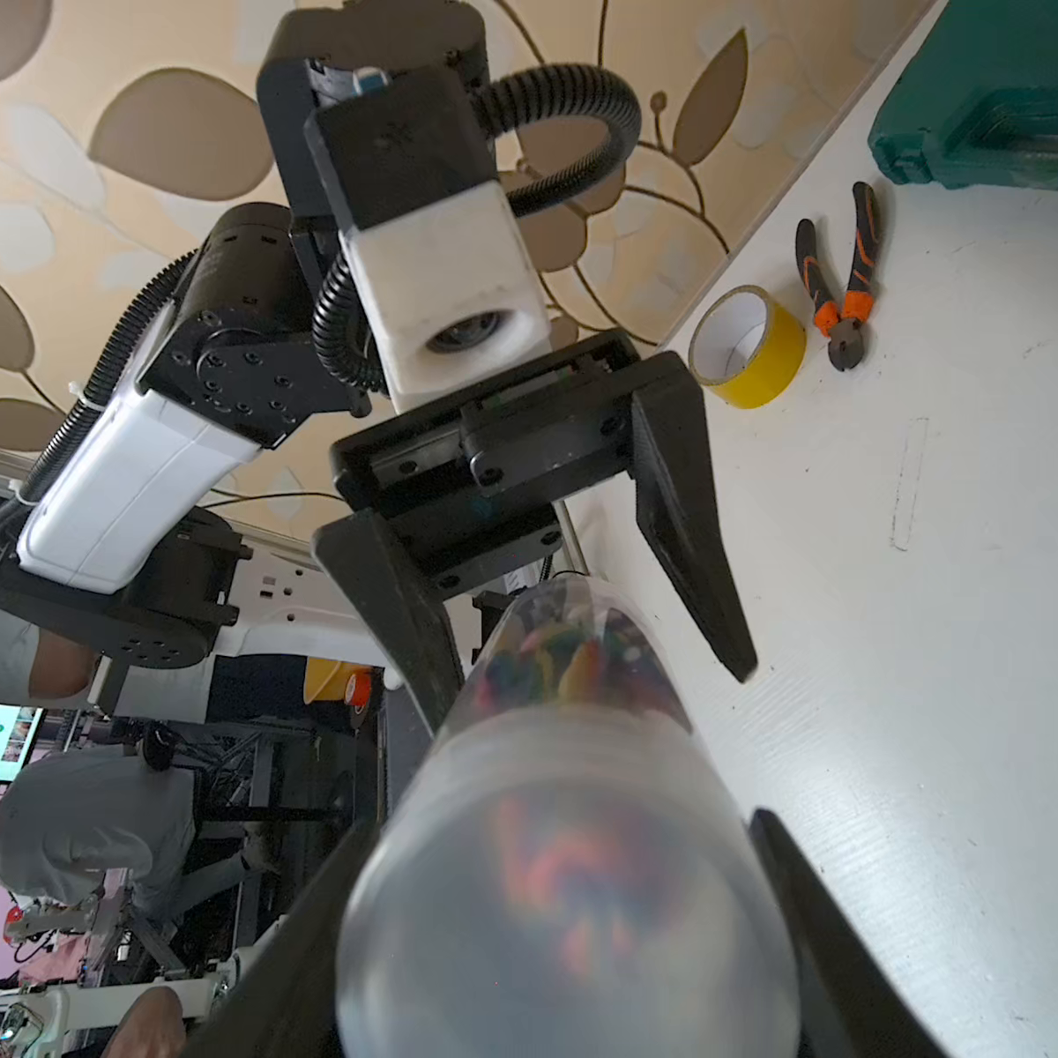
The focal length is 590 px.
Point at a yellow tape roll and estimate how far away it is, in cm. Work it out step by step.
Location: (748, 336)
Opposite edges: (704, 315), (790, 380)
Size in pixels = sqrt((790 - 704)^2 + (380 - 315)^2) = 108 px
Actual size: about 10.0 cm
Depth = focal length * actual size / size in pixels = 590 * 10.0 / 108 = 54.6 cm
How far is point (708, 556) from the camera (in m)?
0.157
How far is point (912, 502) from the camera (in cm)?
39.7
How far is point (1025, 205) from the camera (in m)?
0.391
